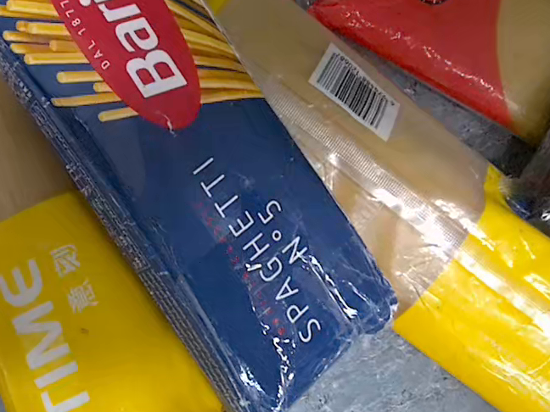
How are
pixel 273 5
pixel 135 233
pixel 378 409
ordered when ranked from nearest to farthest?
pixel 135 233
pixel 273 5
pixel 378 409

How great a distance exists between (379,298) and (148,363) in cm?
8.4

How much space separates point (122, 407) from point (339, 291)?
0.083 m

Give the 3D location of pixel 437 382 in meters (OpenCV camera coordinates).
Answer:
(0.066, 0.070, 0.271)

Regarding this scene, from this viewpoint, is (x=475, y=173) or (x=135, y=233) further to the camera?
(x=475, y=173)

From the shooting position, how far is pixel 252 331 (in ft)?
0.647

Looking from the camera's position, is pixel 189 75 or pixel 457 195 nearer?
pixel 189 75

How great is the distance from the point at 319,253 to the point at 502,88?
5.13 inches

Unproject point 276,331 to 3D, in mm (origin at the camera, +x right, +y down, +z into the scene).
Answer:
(-2, 39, 199)

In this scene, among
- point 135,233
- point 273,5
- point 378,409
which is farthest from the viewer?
point 378,409

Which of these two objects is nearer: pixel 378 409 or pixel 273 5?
pixel 273 5

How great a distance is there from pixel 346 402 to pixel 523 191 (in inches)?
4.39

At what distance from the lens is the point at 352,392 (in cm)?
25.7

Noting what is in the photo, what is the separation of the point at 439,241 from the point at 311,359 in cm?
7.2

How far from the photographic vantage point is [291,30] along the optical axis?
23.8 cm

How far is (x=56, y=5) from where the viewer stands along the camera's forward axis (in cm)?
17.1

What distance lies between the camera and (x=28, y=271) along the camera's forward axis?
184mm

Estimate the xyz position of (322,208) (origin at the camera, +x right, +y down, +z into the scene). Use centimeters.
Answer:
(1.5, 0.0, 20.8)

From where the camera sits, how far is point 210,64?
0.192 meters

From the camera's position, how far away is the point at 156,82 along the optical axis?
183 millimetres

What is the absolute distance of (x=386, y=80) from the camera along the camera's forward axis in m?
0.256

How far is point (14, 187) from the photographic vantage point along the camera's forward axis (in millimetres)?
186

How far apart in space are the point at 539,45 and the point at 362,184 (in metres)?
0.112
